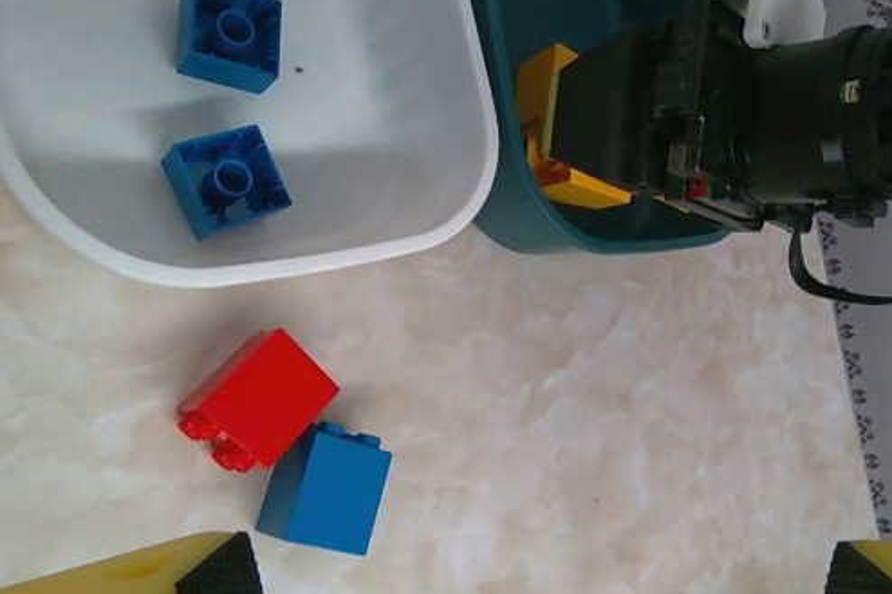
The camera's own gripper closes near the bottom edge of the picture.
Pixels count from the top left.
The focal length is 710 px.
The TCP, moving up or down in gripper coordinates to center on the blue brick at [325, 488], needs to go 9 cm down.
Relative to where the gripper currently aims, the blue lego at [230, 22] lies 12 cm to the left and 5 cm up.
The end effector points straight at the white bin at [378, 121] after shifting 7 cm to the left and 1 cm up.
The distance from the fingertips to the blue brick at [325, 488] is 18 cm.
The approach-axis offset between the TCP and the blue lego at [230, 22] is 21 cm.
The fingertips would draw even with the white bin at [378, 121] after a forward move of 24 cm.
